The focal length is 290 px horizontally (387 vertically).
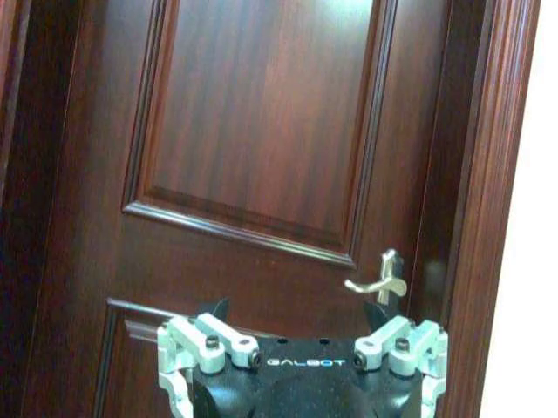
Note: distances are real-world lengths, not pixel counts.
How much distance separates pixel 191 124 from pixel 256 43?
17.1 centimetres

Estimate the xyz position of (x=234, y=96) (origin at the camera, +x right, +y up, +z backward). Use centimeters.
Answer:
(-9.3, 16.3, -54.4)

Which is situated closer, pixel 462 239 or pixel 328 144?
pixel 462 239

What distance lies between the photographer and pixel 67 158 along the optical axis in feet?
1.634

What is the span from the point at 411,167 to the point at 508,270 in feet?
0.691

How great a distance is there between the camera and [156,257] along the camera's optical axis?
20.64 inches

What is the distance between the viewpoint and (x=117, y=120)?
0.513 m

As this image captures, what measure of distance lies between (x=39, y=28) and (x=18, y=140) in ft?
0.432

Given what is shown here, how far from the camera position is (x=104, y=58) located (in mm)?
507

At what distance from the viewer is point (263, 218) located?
0.552m

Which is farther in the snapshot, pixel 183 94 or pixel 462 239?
pixel 183 94

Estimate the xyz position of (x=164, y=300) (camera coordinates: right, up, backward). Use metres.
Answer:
(-0.219, -0.125, -0.526)

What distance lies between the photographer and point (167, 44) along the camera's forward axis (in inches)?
20.74

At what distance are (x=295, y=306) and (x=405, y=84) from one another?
0.399 metres

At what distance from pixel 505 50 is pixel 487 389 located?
430mm

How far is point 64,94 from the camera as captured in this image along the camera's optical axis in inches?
19.22

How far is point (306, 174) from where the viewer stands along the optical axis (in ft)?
1.839

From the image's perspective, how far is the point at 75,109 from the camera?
0.499 m

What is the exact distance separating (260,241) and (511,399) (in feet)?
1.589

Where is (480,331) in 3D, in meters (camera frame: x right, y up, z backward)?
(0.321, -0.148, -0.462)
